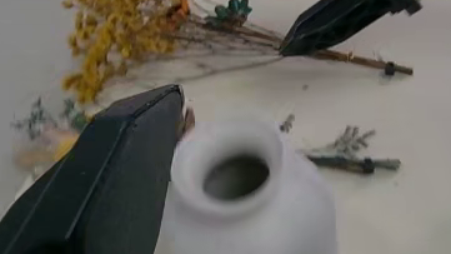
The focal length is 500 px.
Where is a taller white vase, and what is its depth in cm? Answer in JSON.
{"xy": [249, 224], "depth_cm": 19.2}
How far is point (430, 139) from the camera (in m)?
0.35
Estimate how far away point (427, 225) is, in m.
0.31
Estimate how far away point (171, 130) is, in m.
0.10
